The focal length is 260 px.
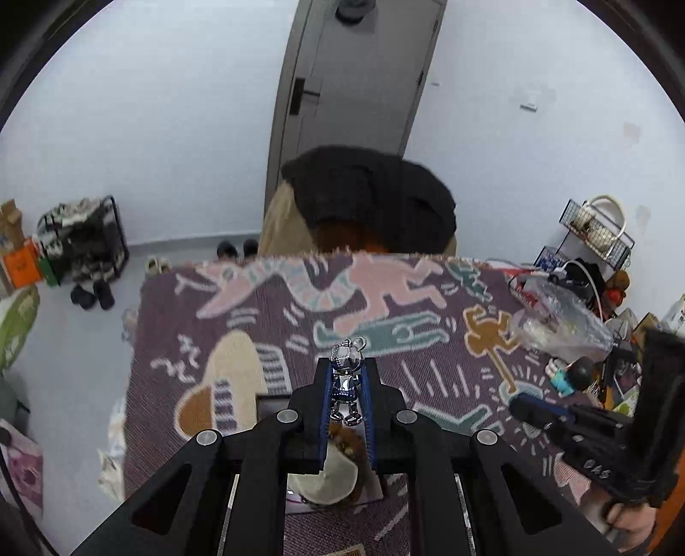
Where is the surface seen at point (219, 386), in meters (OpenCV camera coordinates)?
(-0.148, 0.105, 0.273)

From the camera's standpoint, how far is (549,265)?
0.692 metres

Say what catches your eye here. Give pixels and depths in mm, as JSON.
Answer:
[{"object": "small silver bear charm", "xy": [348, 385], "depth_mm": 113}, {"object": "open black box", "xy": [338, 483], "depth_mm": 185}]

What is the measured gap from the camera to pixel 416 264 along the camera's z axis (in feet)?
1.671

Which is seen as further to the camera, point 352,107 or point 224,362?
point 352,107

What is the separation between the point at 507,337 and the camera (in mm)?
440

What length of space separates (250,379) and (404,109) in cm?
177.2

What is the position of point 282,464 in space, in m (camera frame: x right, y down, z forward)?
(-0.018, 0.048, 0.063)

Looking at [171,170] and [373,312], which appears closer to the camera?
[373,312]

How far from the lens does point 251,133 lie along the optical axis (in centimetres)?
121.8

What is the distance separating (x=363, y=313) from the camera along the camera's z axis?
41.3 centimetres

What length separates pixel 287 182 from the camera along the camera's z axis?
576 millimetres

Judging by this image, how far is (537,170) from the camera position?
2.502 ft

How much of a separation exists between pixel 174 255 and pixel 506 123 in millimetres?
2048

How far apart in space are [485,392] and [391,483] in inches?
8.02

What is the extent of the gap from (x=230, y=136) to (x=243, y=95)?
0.847 ft

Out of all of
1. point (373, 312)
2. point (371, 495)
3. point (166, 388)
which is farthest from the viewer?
point (373, 312)

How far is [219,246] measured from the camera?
1556 millimetres
